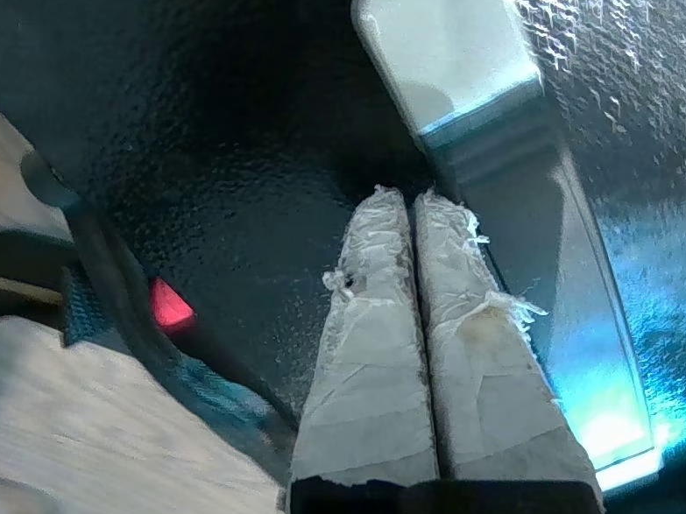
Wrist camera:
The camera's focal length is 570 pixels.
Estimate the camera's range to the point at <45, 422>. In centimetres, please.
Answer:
About 37.7 centimetres from the camera.
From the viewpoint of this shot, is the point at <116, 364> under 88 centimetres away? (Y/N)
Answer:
Y
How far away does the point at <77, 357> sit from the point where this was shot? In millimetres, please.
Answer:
Somewhere near 346 millimetres.
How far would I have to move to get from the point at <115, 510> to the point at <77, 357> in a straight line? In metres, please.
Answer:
Somewhere around 0.171 metres.
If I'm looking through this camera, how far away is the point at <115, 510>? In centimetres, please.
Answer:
I'd say 44.7 centimetres.
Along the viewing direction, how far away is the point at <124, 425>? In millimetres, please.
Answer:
It's about 386 millimetres away.
